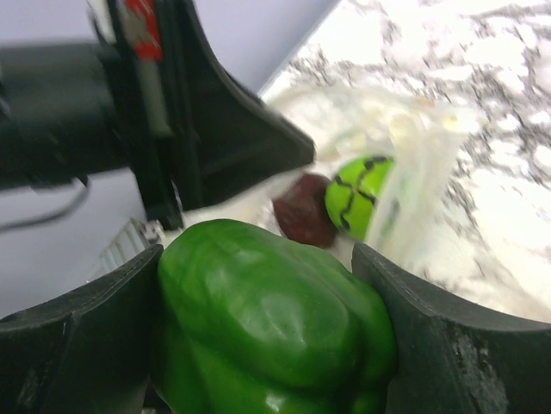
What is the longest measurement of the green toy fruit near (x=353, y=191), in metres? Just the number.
0.069

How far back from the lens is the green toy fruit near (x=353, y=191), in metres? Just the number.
0.284

